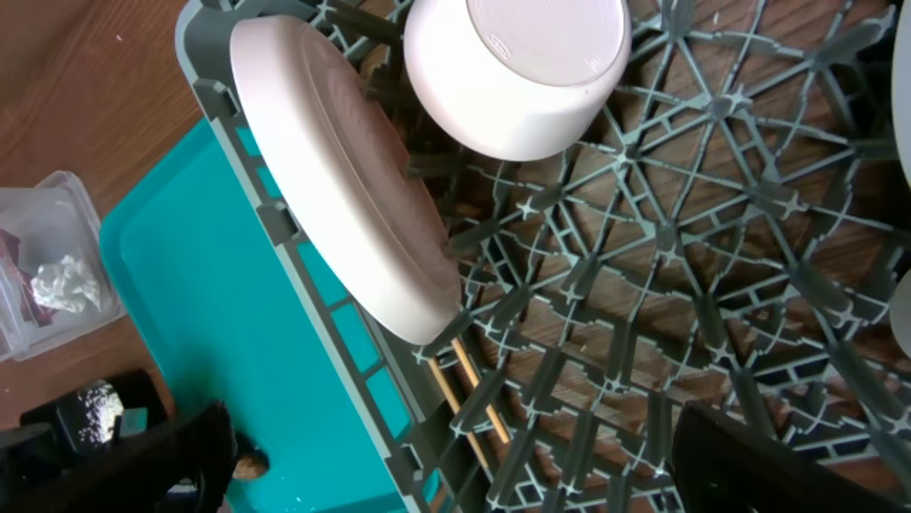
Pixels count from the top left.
Prompt: To reach the bowl at (520,71), how far do I go left or right, up or down, forward or back?
Response: Right: 3.0 centimeters, then up: 6.0 centimeters, then forward: 14.7 centimeters

Prompt: Could you work out how far sideways the hand must move to line up with the chopsticks at (466,362)?
Response: Right: 1.0 centimeters

Prompt: what's the side-to-side gap from the fingers to the rack at (470,456)
Response: Right: 1.4 centimeters

Prompt: Determine the lateral and vertical displacement of the end effector required to align it with the plate at (342,200) in the gripper frame.
Response: Left: 4.0 centimeters, then up: 2.0 centimeters

